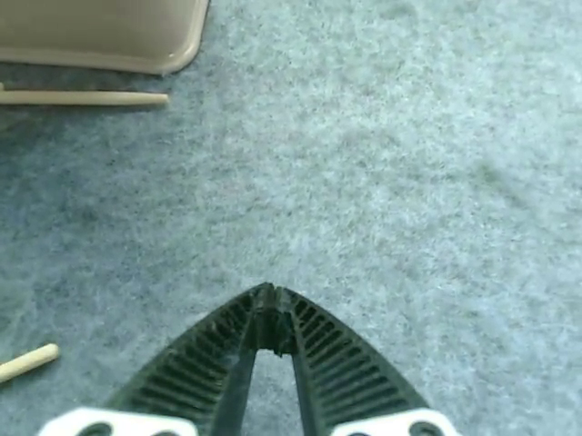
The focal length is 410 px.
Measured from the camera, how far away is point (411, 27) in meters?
0.208

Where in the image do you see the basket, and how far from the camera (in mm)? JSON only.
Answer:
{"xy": [110, 31], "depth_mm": 171}

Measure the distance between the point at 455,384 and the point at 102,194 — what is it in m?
0.151

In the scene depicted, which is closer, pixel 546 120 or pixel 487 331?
pixel 487 331

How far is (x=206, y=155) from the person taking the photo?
17.4cm

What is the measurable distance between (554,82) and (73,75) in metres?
0.227

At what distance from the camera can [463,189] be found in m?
0.175

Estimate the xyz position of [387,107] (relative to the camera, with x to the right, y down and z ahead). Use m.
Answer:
(0.040, -0.051, 0.188)

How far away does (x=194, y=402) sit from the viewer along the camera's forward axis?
0.080 m

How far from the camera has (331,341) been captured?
0.101 metres

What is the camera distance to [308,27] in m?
0.205

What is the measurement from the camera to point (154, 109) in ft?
0.595

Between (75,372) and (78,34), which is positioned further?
(78,34)

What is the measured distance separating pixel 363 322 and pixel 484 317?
0.151 feet

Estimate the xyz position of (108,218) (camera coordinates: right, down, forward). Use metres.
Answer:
(-0.075, 0.000, 0.159)

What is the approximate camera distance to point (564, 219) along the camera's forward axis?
17.2 centimetres

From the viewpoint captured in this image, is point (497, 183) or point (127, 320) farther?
point (497, 183)

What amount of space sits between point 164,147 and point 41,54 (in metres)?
0.074
